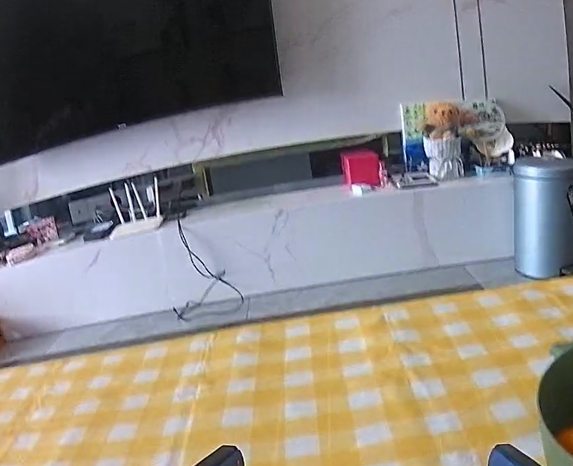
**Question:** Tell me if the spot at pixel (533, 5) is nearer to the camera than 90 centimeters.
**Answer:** no

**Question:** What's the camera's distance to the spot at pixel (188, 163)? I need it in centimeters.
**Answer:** ~205 centimeters

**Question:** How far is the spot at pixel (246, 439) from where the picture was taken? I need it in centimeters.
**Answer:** ~44 centimeters

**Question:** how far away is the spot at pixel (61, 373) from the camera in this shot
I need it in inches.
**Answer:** ~25 inches

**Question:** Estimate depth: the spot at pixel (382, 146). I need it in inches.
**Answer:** ~80 inches

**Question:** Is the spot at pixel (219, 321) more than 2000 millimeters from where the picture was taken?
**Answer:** no

